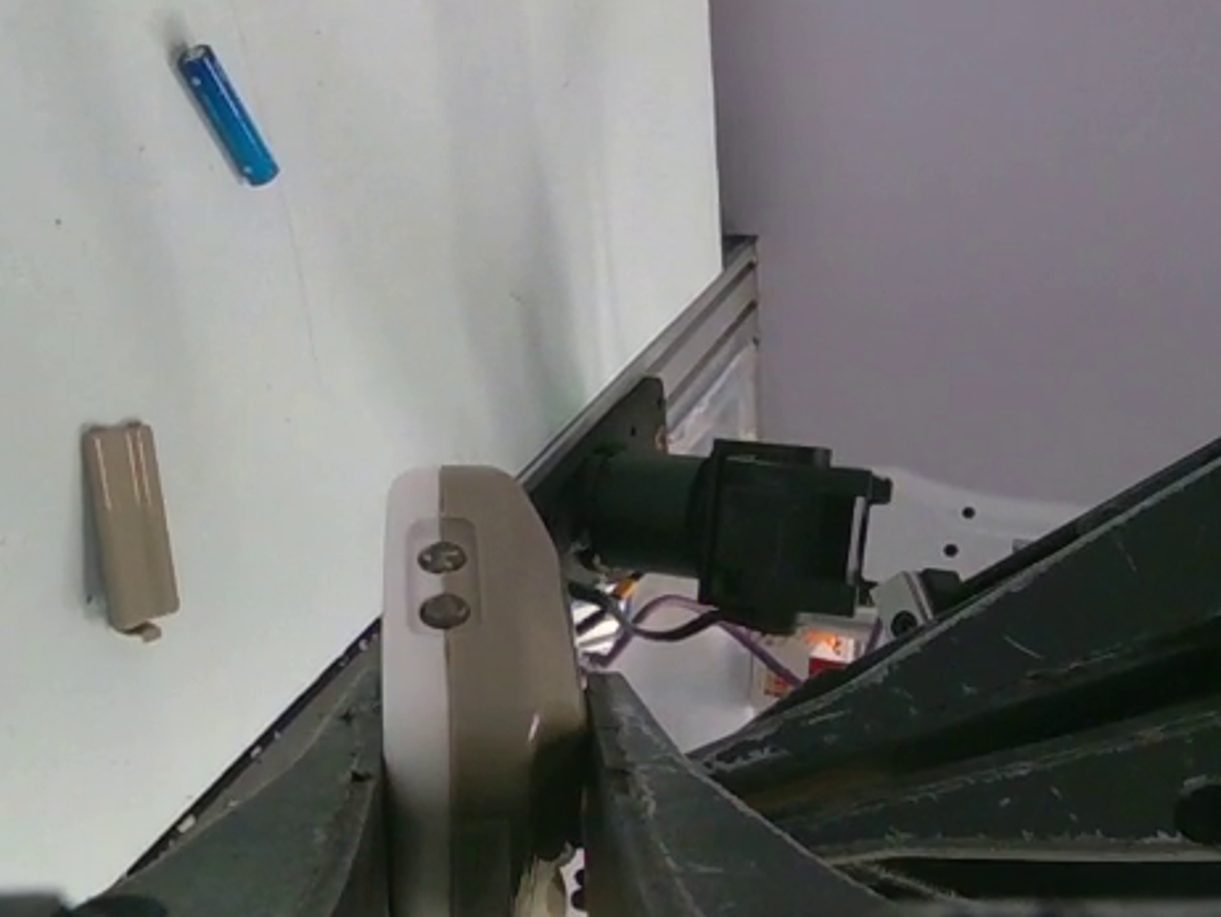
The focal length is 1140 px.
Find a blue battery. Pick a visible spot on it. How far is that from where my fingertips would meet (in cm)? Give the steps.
Where the fingertips would meet: pixel (501, 689), depth ≈ 14.9 cm
Blue battery: pixel (196, 59), depth ≈ 32.1 cm
Forward = object depth − fingertip depth = 32.1 − 14.9 = 17.2 cm
Right of the fingertips ≈ -8.8 cm
Down from the fingertips ≈ -15.6 cm
Straight-line distance = √(forward² + right² + down²) = √(17.2² + (-8.8)² + (-15.6)²) = 24.8 cm
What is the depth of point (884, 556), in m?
0.507
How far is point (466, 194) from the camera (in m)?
0.470
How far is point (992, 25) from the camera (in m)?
0.670
